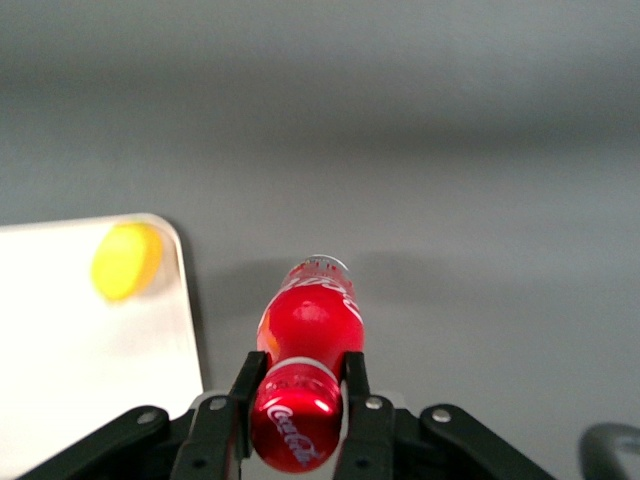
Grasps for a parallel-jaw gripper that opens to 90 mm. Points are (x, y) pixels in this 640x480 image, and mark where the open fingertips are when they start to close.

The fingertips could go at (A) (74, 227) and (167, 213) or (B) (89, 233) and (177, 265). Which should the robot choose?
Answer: B

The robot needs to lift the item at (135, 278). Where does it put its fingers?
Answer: [[90, 243], [170, 273]]

